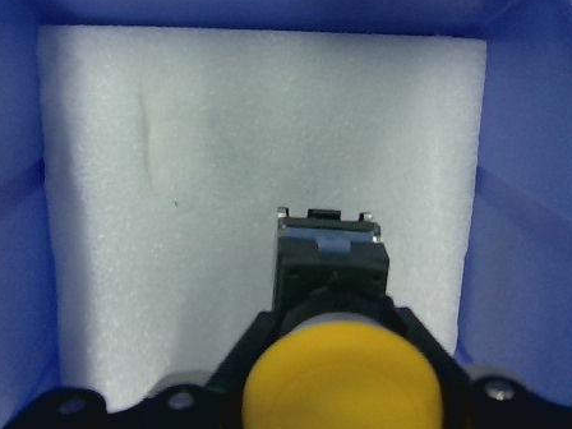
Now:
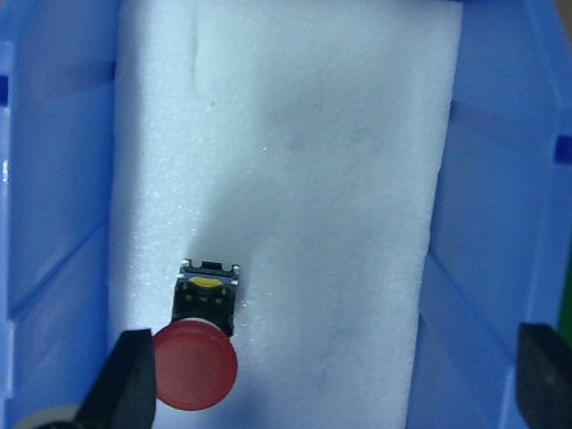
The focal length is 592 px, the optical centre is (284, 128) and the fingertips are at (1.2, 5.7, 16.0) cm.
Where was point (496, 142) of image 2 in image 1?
[556, 250]
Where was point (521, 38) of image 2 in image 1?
out of view
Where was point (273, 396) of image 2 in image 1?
out of view
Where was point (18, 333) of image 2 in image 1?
out of view
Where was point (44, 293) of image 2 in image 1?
out of view
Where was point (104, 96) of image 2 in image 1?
[33, 208]
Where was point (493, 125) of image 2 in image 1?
[552, 226]
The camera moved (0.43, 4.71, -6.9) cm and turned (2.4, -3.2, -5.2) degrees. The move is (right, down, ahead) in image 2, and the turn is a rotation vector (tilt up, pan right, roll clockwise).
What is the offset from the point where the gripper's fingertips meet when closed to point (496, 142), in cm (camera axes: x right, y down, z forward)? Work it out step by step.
Match in image 1: (556, 250)
Lens distortion: small
Corrected for the turn = (556, 250) rotated by (-2.4, 3.2, 5.2) degrees = (586, 307)
Disparity in y = 307 − 142 = 165 px
Pixels from centre = 307 − 128 = 179 px
Depth = (focal length × move down − pixels from centre × move ahead) ÷ disparity = (592 × 4.71 − 179 × (-6.9)) ÷ 165 = (2788.32 − (-1235.1)) ÷ 165 = 4023.42 ÷ 165 = 24.4 cm
Right of the camera = (x − centre x) × depth ÷ focal length = (496 − 284) × 24.4 ÷ 592 = 8.7 cm
Down from the camera = (y − centre y) × depth ÷ focal length = (142 − 128) × 24.4 ÷ 592 = 0.6 cm
Offset = (right, down, depth) − fingertips = (8.7, 0.6, 24.4) − (1.2, 5.7, 16.0) = (7.5, -5.1, 8.4) cm
Between the fingers? no
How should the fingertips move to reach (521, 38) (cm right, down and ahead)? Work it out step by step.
Match in image 1: out of view, so can't triangulate
Depth ≈ 22.9 cm
Right of the camera = (x − centre x) × depth ÷ focal length = (521 − 284) × 22.9 ÷ 592 = 9.2 cm
Down from the camera = (y − centre y) × depth ÷ focal length = (38 − 128) × 22.9 ÷ 592 = -3.5 cm
Offset = (right, down, depth) − fingertips = (9.2, -3.5, 22.9) − (1.2, 5.7, 16.0) = (8.0, -9.2, 6.9) cm
Between the fingers? no
